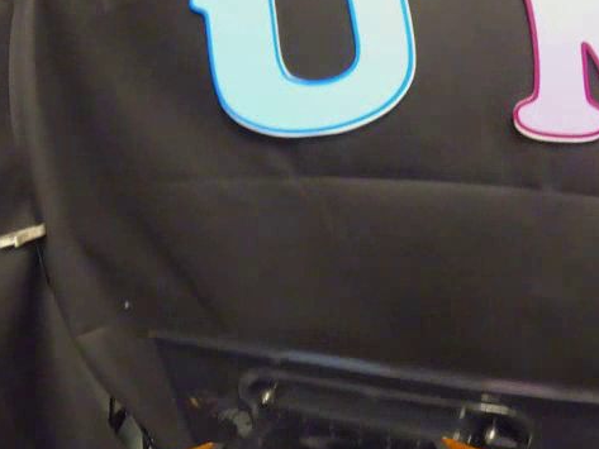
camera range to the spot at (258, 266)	65 cm
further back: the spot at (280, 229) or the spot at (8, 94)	The spot at (8, 94)
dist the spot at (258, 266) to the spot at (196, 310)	19 cm
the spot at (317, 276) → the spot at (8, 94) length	82 cm
